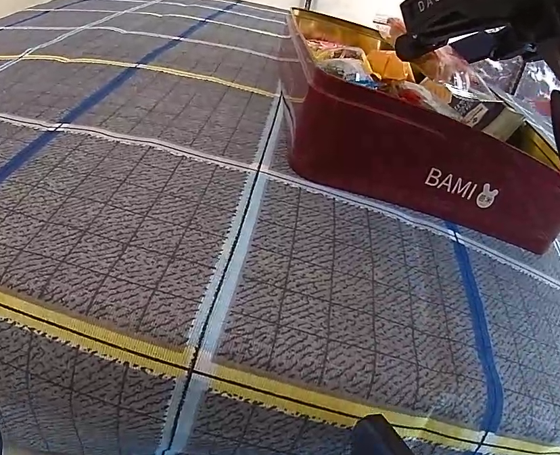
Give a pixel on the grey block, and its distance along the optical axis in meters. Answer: no grey block visible
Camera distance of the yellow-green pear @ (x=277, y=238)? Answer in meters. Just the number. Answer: no yellow-green pear in this image
